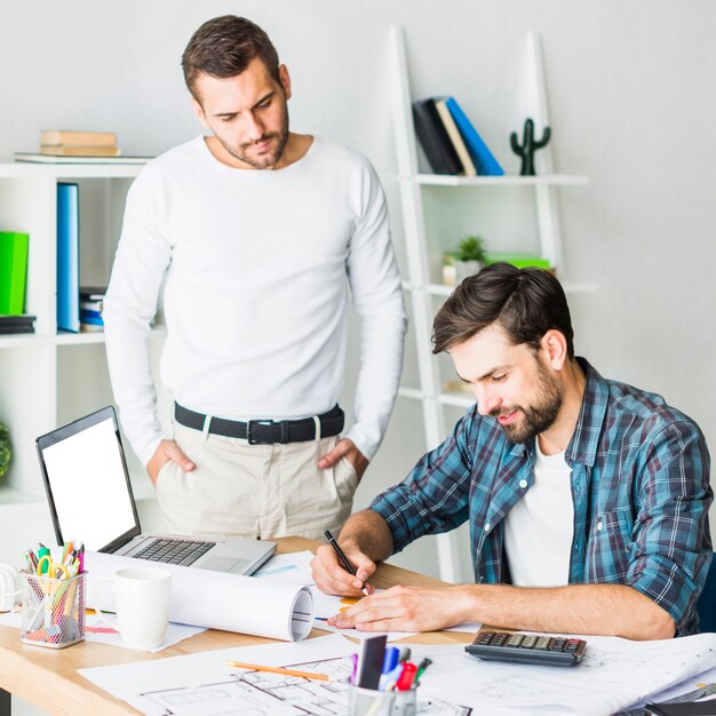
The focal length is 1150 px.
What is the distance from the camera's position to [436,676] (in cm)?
154

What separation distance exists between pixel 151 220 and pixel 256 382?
44 cm

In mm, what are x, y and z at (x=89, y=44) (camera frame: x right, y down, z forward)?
(-734, -859, 3158)

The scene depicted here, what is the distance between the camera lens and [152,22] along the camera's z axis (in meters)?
3.24

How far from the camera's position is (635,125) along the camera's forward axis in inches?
176

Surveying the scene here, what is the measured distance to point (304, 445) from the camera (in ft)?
8.51

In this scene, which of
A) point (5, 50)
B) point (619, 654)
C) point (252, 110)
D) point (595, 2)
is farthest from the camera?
point (595, 2)

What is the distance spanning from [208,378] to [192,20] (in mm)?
1236

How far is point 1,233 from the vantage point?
2.89 m

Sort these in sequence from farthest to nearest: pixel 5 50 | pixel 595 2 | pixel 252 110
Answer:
1. pixel 595 2
2. pixel 5 50
3. pixel 252 110

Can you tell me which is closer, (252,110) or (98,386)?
(252,110)

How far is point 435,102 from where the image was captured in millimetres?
3674

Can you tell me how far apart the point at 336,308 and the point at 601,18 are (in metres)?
2.21

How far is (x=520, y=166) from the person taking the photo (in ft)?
13.2

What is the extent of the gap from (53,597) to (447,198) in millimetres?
2549

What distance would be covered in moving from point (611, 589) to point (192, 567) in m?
0.65

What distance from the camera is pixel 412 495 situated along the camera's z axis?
2.31 m

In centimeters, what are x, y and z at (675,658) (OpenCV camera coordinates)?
(43, 41, 158)

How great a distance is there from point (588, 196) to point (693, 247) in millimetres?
676

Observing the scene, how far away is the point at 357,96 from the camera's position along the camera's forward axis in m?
3.63

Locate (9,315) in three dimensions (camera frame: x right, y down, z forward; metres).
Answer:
(-0.86, -0.11, 2.84)

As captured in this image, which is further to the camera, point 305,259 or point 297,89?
point 297,89

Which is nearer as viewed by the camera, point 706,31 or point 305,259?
point 305,259
